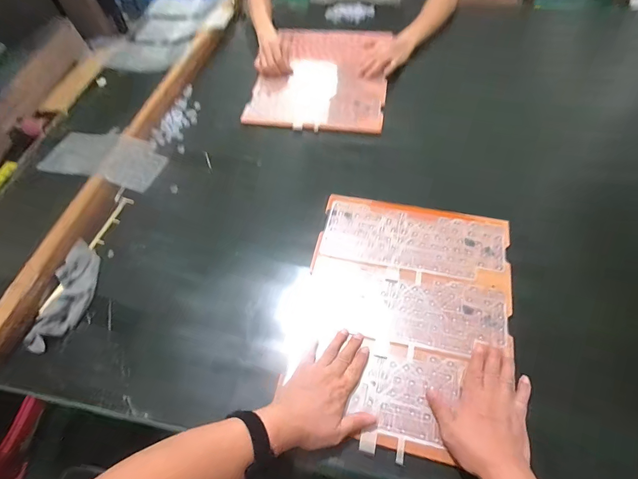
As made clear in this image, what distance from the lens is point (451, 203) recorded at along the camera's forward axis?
123.8cm

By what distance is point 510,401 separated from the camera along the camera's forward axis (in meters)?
0.46

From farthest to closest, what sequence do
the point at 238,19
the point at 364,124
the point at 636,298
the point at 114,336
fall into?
1. the point at 238,19
2. the point at 636,298
3. the point at 364,124
4. the point at 114,336

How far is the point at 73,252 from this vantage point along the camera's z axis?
61.1cm

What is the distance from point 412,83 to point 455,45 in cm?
16.3

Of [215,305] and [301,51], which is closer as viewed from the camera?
[215,305]

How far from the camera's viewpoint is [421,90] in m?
1.17

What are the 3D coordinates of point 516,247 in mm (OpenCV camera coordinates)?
(639, 26, 1149)

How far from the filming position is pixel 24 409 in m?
1.10

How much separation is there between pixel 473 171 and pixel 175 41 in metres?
1.01

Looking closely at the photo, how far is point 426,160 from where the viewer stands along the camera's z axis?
124.6 centimetres

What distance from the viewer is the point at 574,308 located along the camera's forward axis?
98.9 centimetres

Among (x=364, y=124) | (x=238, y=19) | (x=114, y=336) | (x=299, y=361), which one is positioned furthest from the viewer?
(x=238, y=19)

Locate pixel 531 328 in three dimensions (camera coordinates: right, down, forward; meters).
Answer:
(0.638, 0.266, 1.069)

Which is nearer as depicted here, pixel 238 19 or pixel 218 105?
pixel 218 105

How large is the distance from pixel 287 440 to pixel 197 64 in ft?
2.92

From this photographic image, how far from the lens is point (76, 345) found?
1.822ft

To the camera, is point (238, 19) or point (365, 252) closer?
point (365, 252)

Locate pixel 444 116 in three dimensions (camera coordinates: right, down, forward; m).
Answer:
(0.421, -0.412, 1.194)

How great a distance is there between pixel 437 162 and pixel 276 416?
1.06 meters

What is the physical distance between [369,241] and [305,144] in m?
0.28

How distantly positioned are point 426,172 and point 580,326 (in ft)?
2.10

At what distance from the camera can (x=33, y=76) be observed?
3.089 ft
